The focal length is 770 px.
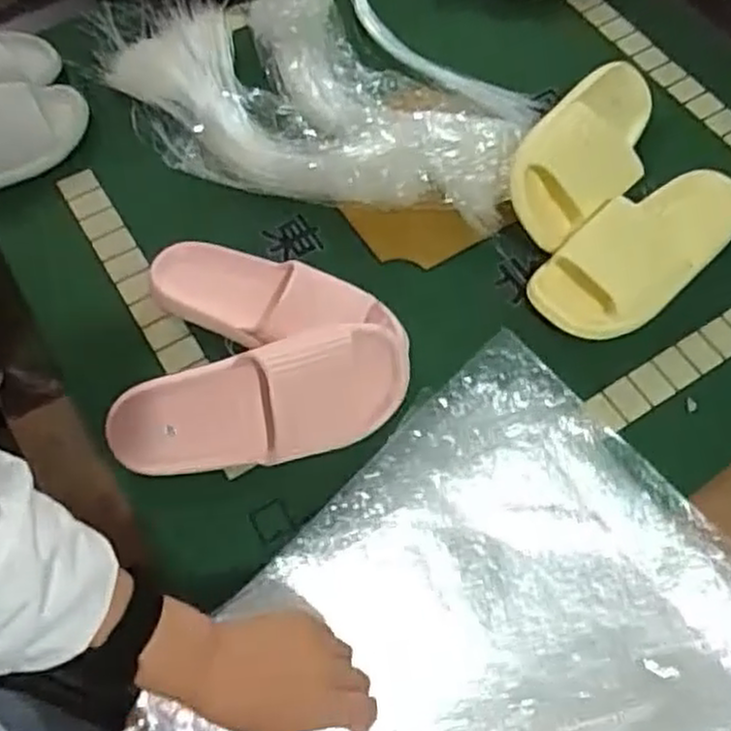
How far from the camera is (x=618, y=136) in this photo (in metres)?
0.75

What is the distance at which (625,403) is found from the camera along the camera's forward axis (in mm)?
705

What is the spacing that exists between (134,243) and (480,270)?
0.35 meters

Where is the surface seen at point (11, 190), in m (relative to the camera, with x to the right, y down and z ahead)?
(-0.363, -0.179, 0.788)

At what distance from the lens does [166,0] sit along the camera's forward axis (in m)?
0.90

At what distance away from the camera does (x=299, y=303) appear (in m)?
0.72

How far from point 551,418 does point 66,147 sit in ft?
1.86

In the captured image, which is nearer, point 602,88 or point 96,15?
point 602,88

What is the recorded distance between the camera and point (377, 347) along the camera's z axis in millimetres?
659

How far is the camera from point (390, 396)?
2.196 feet

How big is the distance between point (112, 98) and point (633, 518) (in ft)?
2.23

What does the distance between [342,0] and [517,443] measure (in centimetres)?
60.7

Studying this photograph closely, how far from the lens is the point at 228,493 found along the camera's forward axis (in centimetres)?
66.9

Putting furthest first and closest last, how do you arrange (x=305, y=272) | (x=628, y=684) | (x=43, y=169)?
1. (x=43, y=169)
2. (x=305, y=272)
3. (x=628, y=684)

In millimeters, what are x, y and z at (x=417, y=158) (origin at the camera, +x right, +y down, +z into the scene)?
(51, -205, 761)

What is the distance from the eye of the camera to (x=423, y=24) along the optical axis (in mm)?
934

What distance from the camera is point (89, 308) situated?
767 millimetres

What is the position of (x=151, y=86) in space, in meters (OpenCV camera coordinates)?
(-0.229, -0.299, 0.825)

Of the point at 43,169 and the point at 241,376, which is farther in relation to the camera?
the point at 43,169

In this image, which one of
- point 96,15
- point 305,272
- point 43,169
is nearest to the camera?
point 305,272

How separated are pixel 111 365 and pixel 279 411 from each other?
0.24 meters

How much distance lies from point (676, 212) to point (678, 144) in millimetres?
101

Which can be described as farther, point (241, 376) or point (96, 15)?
point (96, 15)
